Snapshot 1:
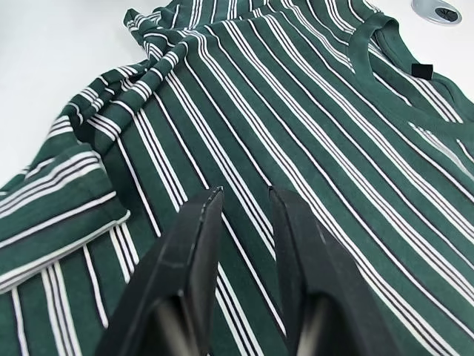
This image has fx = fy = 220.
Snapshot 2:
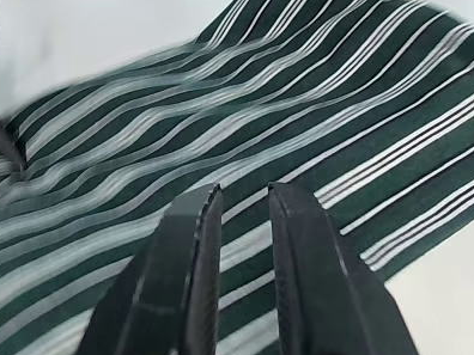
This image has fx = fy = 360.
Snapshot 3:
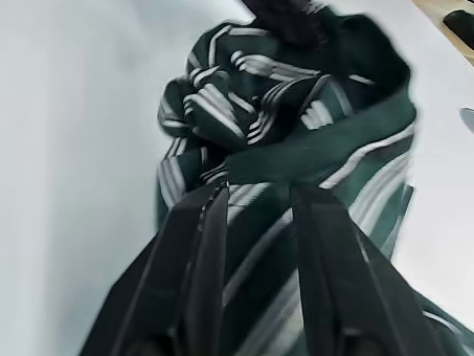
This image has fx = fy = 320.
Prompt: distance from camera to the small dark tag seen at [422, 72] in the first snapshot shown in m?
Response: Somewhere near 0.204 meters.

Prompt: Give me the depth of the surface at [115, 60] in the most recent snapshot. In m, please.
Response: Roughly 0.204 meters from the viewpoint.

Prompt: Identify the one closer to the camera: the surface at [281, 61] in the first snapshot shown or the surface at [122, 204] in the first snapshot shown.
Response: Should be the surface at [122, 204] in the first snapshot shown.

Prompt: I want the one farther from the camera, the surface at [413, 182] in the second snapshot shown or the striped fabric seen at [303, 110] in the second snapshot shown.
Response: I'd go with the striped fabric seen at [303, 110] in the second snapshot shown.

